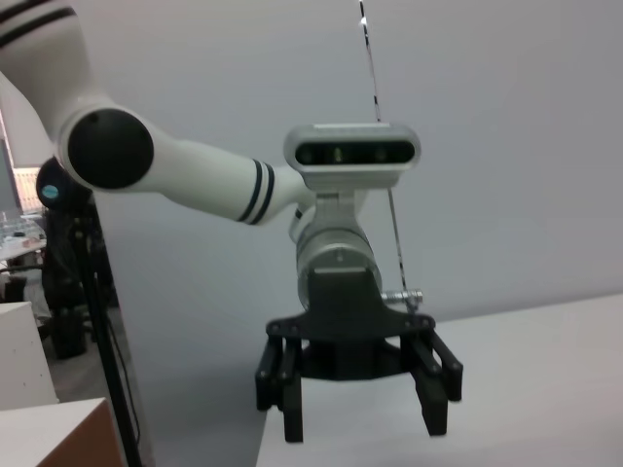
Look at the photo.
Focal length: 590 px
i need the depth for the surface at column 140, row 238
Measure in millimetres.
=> 874 mm
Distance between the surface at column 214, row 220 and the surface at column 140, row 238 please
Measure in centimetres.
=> 11.3 cm
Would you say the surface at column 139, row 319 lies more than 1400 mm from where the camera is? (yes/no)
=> No
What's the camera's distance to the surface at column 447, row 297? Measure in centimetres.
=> 88.6 cm
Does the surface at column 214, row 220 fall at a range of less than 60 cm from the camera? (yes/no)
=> No
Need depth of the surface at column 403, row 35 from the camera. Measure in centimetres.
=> 82.9 cm
